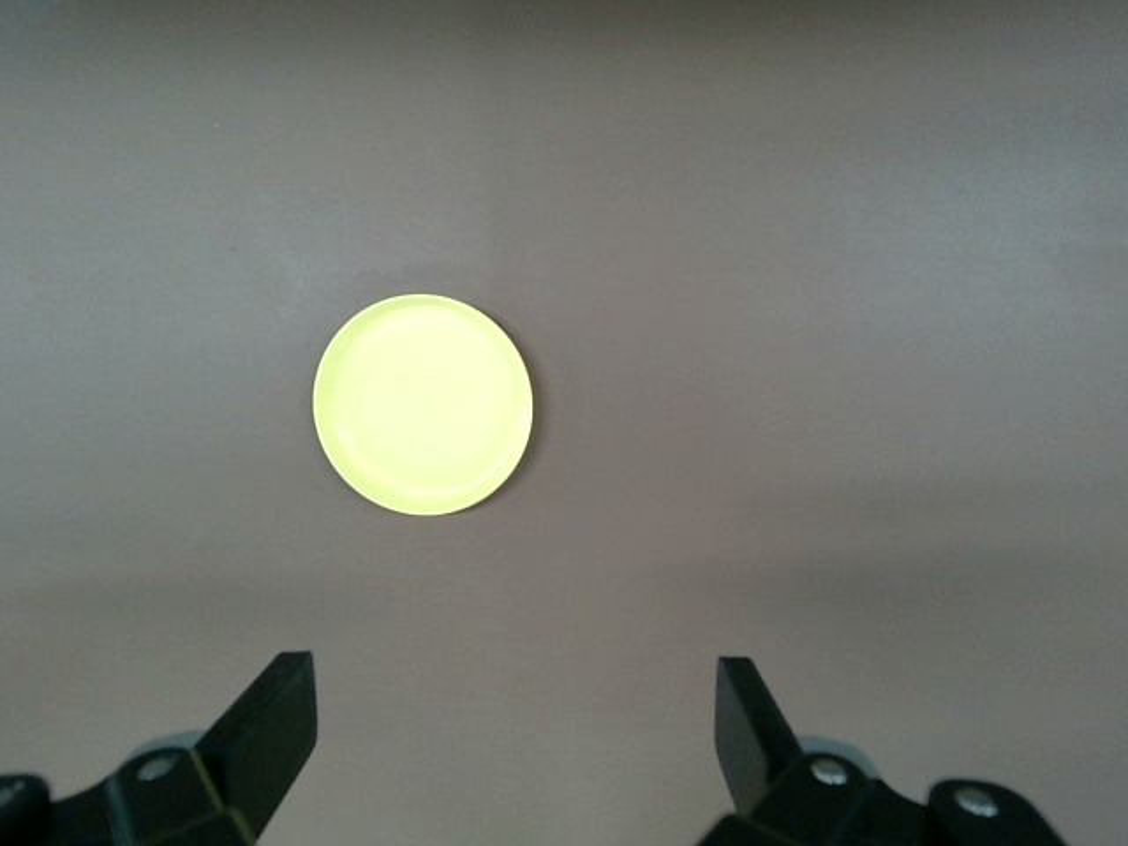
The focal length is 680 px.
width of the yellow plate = 18.2 centimeters
